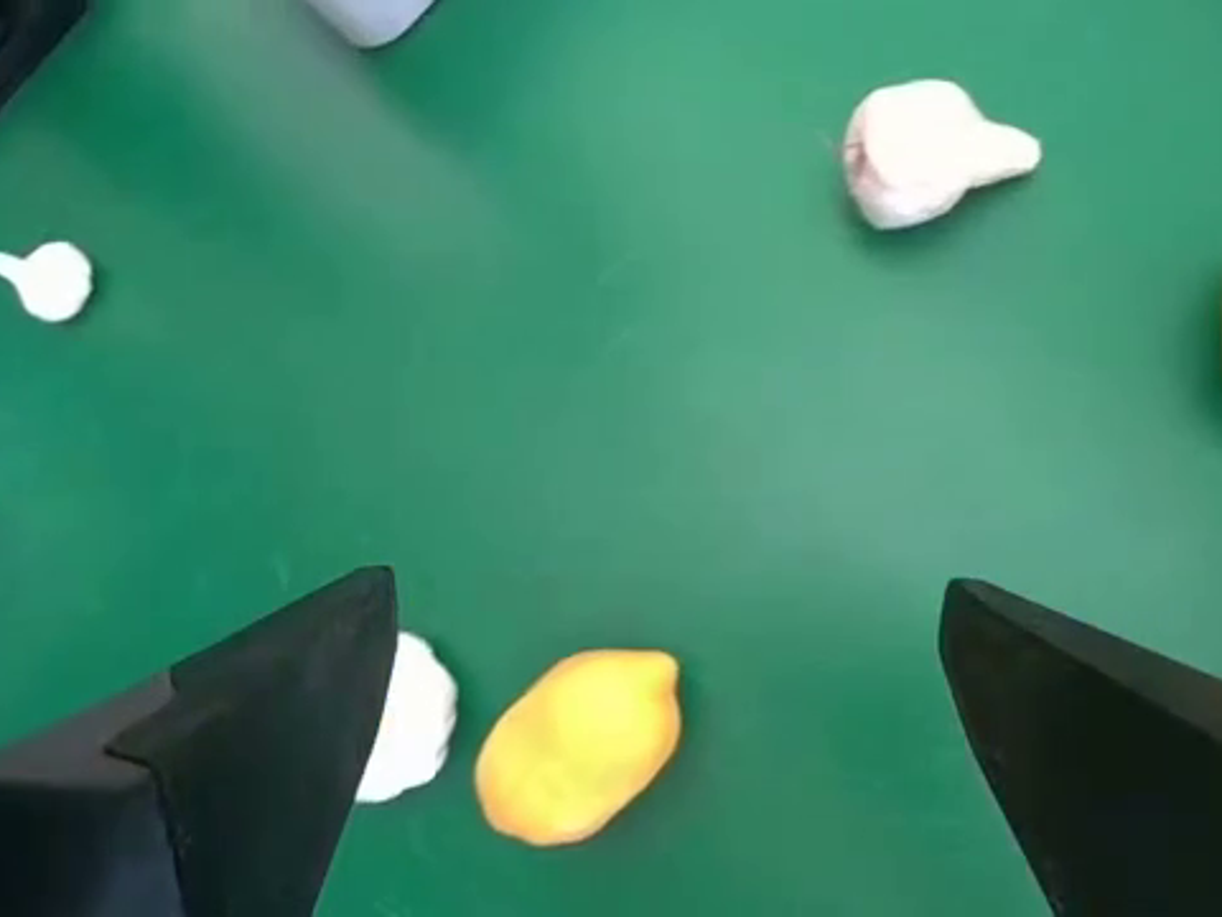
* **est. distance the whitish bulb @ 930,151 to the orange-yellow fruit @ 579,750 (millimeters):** 217
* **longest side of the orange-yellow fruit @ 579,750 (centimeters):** 7.7
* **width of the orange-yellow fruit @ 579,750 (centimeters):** 4.6
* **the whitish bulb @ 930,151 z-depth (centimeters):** 26.0
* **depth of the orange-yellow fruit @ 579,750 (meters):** 0.253
